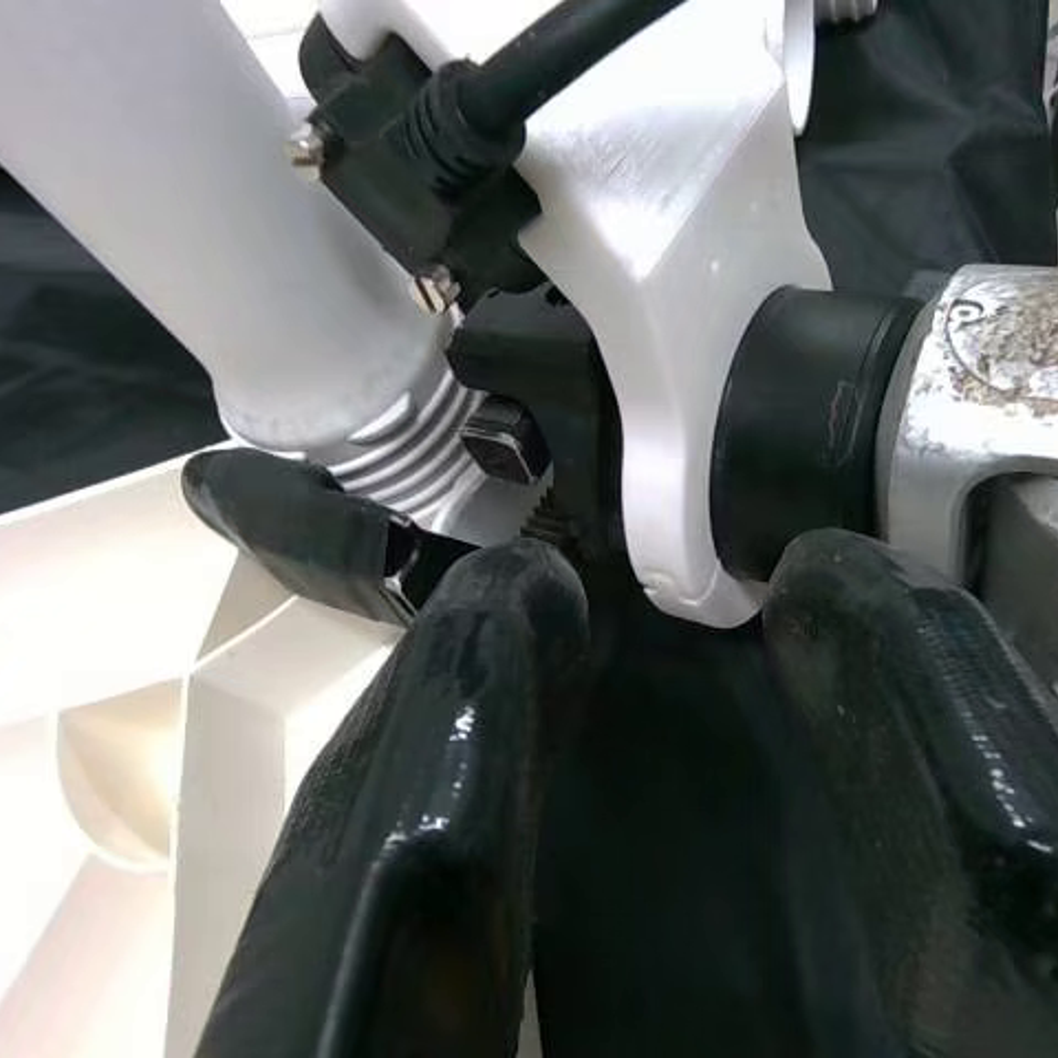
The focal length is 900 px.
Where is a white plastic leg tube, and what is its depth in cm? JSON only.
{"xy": [133, 111], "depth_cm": 9.1}
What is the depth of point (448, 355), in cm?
12.0
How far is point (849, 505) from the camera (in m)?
0.108
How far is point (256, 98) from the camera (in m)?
0.100
